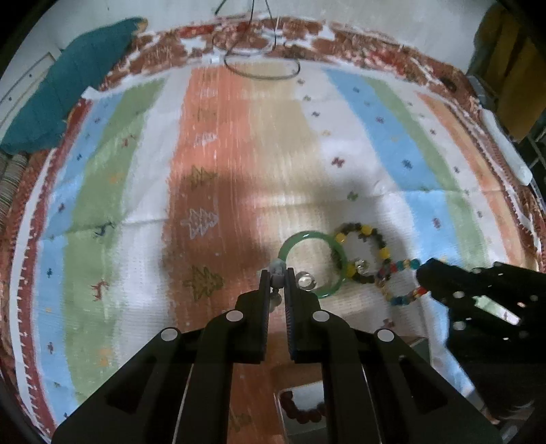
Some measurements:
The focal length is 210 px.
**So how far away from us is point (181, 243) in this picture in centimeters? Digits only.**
20.8

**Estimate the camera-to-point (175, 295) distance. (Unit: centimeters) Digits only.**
18.5

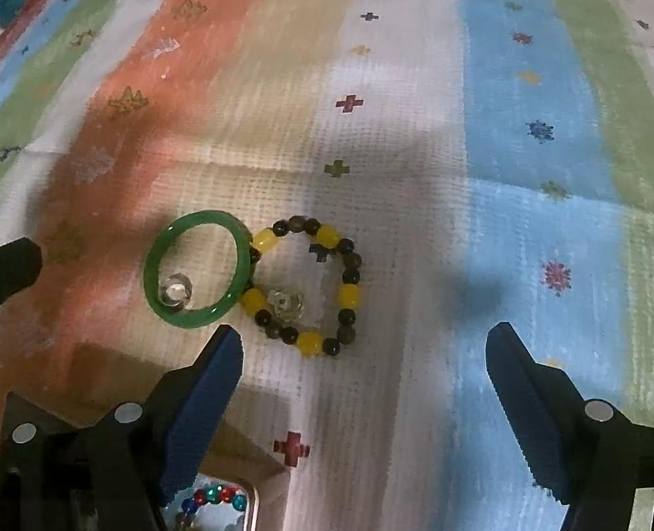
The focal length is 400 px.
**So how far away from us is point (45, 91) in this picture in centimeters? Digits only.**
31.5

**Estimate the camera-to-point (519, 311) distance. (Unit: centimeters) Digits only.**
20.5

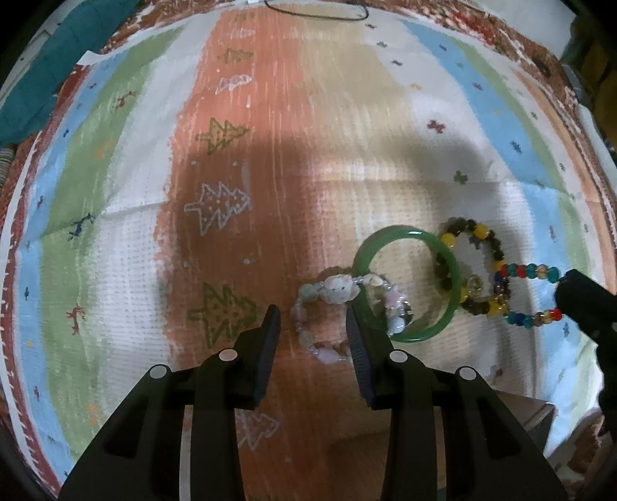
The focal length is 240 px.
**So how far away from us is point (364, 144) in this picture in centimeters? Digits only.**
16.3

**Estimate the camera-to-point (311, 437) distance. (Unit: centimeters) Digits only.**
11.1

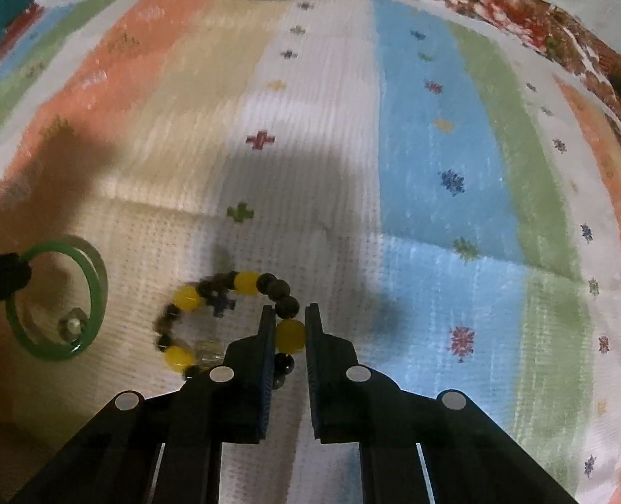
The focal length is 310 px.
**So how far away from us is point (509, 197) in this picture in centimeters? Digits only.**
20.9

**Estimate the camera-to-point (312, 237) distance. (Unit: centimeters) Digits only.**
17.3

